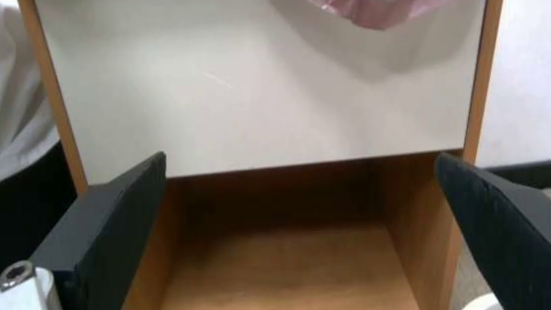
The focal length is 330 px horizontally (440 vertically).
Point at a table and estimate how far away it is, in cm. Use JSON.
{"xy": [251, 74], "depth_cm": 27.4}
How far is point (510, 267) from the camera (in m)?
0.086
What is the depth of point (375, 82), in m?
0.277
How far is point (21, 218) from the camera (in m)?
0.320
